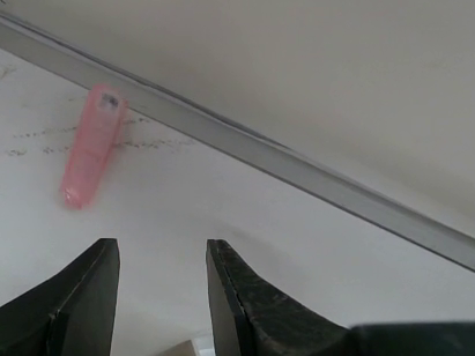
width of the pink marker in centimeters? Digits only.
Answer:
2.7
